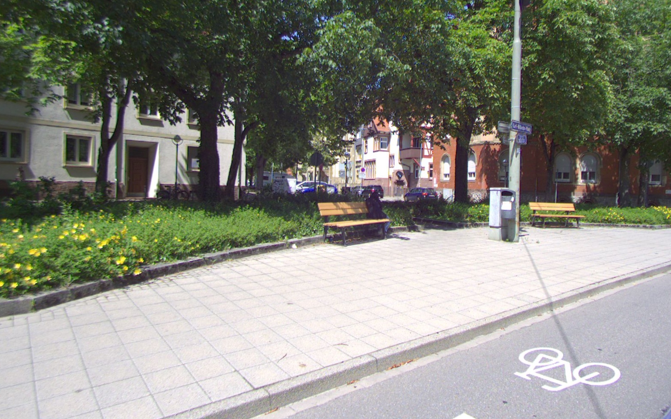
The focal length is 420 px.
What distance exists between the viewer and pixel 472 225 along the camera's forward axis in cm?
1356

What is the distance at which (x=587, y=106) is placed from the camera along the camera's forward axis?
14.9 m

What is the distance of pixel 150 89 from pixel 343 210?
5.95 metres

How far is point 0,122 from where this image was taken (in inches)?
821

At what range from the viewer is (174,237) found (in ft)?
20.8

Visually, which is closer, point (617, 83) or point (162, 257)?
point (162, 257)

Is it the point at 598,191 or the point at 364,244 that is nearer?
the point at 364,244

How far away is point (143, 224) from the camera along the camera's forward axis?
6434 millimetres

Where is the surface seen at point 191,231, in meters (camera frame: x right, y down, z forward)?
(-2.26, 0.33, 6.81)

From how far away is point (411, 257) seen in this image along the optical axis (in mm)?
7713

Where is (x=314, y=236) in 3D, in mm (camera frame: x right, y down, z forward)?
(-432, 536, 8867)

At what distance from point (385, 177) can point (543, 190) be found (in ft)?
90.5

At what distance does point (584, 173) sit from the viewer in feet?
114

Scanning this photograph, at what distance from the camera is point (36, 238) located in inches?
192

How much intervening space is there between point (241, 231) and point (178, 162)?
21.9 metres

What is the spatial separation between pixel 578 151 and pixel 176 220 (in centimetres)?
3603

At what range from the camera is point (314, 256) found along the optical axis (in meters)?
7.35

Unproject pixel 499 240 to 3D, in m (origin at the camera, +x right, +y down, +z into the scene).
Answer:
(4.12, 0.75, 10.54)

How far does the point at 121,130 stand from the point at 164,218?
2051cm

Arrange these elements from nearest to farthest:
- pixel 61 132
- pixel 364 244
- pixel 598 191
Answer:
pixel 364 244
pixel 61 132
pixel 598 191

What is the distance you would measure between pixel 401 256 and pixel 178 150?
909 inches

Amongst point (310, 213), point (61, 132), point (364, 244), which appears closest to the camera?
point (364, 244)

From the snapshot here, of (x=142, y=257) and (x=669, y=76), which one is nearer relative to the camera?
(x=142, y=257)
